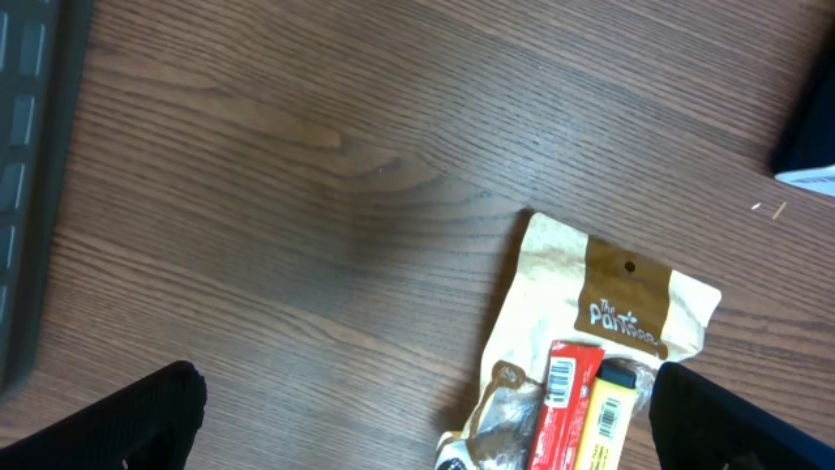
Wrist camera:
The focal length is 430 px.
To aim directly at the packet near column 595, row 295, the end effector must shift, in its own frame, down.
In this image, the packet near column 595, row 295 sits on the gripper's right.
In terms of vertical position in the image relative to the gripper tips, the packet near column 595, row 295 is further up.
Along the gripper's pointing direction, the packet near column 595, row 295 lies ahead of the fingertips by 6 in.
